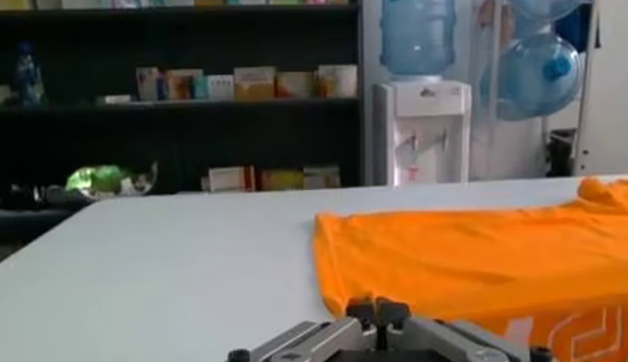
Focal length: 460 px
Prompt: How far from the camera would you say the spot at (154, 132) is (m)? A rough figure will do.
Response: 1.9 m.

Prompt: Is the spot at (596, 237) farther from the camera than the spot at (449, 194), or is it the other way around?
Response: The spot at (449, 194).

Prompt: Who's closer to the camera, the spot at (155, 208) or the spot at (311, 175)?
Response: The spot at (155, 208).

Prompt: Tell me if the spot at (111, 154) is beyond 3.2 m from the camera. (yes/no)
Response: No.

